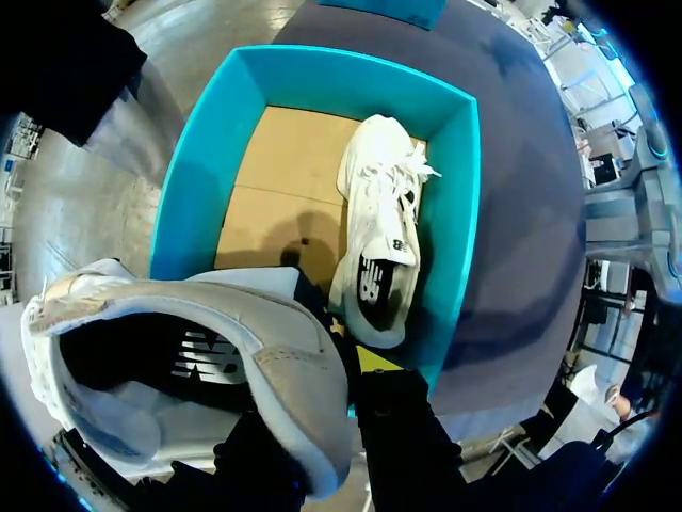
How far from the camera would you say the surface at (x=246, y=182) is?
~29.4 centimeters
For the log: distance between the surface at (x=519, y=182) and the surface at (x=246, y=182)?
~51.7 centimeters
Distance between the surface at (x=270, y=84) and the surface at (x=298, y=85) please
~4.3 centimeters
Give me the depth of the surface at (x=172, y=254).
~19.3 centimeters
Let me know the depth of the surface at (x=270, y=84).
~23.4 centimeters
